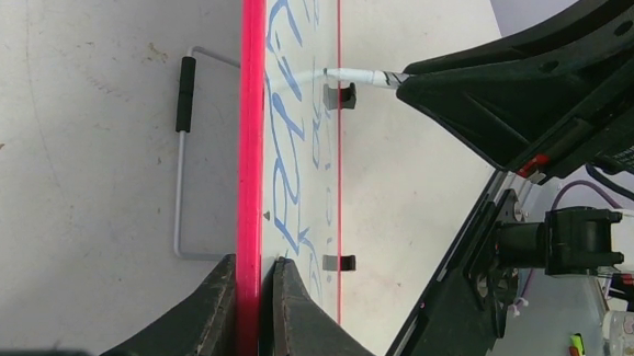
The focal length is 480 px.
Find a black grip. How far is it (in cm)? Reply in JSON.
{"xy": [188, 68], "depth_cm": 34.0}
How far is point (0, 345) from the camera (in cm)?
25.2
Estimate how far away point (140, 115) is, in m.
0.316
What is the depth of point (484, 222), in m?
0.633
